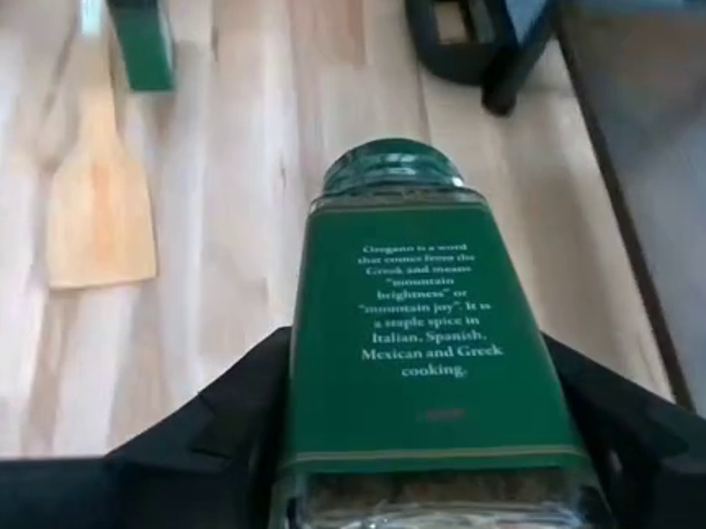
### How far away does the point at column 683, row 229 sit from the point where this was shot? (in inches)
The camera is 11.1in from the point at column 683, row 229.

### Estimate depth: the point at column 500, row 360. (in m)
0.077m.

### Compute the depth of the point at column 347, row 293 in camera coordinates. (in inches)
Depth: 3.5in.

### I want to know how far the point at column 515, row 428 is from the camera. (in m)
Maybe 0.069m.

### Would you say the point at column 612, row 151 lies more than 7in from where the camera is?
Yes

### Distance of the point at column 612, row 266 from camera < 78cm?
Yes

